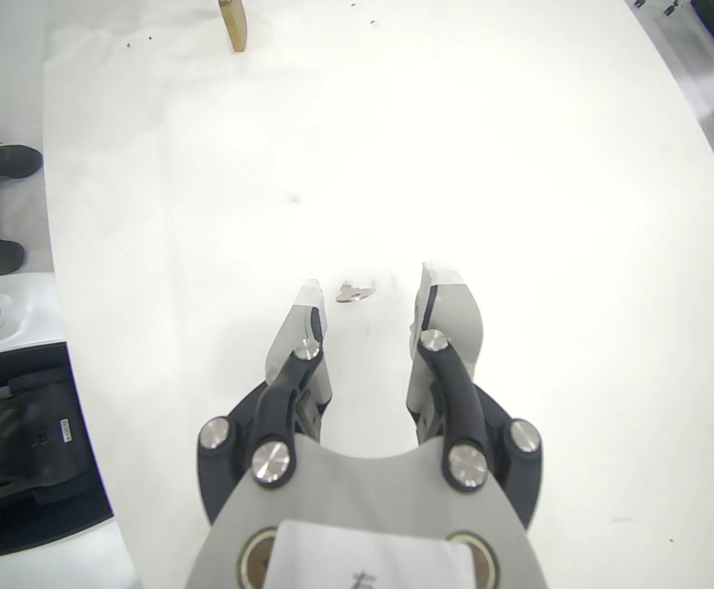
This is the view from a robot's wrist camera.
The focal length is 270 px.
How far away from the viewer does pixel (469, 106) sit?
About 8.1 inches from the camera.

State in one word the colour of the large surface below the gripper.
White

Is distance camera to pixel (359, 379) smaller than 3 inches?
no

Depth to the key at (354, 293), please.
6.6 inches from the camera.

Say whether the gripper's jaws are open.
Yes, they're open.

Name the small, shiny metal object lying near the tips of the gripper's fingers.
It looks like a key.

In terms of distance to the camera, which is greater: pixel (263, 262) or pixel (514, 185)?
Pixel (514, 185) is further.

